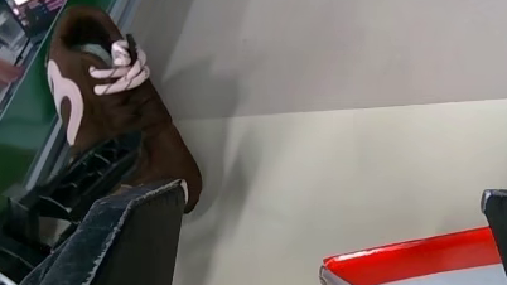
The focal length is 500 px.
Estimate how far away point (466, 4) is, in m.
0.298
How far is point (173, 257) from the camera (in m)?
0.095
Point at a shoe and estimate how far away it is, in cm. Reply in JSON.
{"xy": [105, 93], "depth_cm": 30.0}
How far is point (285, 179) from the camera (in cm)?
29.0
